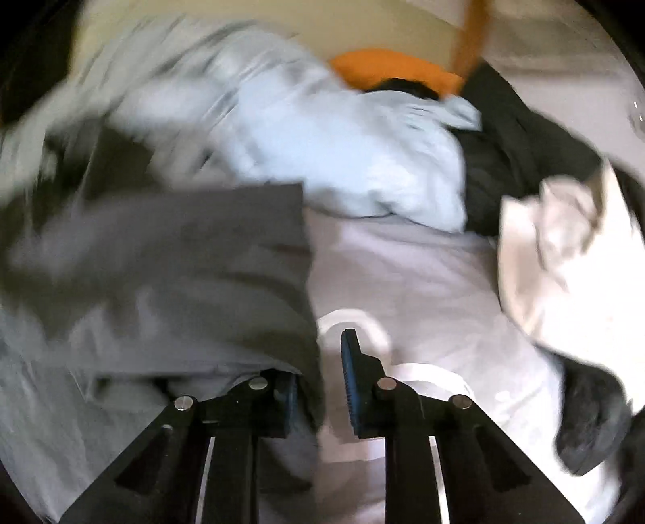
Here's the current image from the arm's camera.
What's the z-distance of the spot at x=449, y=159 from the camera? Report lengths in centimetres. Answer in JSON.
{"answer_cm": 26.6}
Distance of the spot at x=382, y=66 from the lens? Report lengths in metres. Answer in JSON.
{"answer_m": 0.479}
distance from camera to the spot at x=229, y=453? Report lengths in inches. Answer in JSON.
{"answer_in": 1.8}
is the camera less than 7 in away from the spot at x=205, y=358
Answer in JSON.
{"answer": true}
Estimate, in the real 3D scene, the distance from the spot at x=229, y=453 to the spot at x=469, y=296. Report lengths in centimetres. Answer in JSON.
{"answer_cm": 24.8}
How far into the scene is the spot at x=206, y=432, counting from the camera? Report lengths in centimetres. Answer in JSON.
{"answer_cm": 5.9}
